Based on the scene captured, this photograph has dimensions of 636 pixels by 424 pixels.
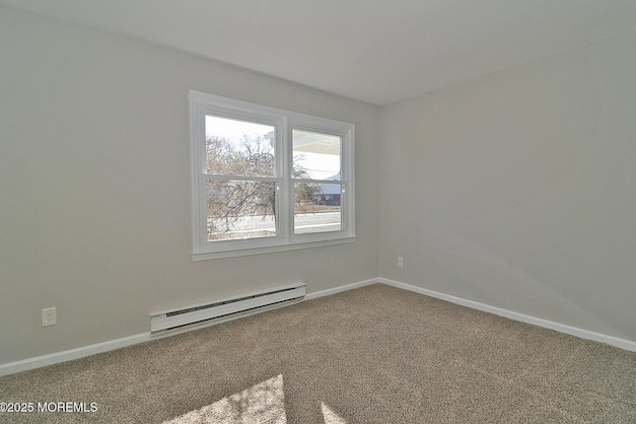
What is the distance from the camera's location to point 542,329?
107 inches

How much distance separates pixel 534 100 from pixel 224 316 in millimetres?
3505

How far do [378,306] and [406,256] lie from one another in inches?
36.5

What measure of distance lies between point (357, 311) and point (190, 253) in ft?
5.74

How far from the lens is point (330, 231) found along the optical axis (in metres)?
3.77

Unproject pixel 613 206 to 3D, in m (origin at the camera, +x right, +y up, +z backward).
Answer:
(2.34, 0.04, -2.40)

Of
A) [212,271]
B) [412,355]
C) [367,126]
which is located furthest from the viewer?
[367,126]

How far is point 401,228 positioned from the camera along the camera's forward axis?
4.03m

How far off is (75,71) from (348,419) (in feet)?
9.65

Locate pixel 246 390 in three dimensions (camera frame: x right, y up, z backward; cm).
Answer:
(-44, -110, -189)

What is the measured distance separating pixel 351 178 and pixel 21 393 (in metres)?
3.42

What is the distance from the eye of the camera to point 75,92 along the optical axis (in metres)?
2.25

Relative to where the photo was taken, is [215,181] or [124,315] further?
[215,181]

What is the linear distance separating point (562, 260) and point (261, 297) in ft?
9.17

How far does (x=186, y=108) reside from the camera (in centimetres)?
269

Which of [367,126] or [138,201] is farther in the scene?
[367,126]

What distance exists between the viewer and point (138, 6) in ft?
6.66

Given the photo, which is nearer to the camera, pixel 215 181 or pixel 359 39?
pixel 359 39

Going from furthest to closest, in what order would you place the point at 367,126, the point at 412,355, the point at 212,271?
the point at 367,126
the point at 212,271
the point at 412,355

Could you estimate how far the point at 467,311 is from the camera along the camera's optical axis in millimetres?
3171

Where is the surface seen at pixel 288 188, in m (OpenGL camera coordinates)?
(-0.32, 0.26, -3.38)

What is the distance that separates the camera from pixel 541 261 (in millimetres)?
2795

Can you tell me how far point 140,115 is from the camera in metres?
2.49
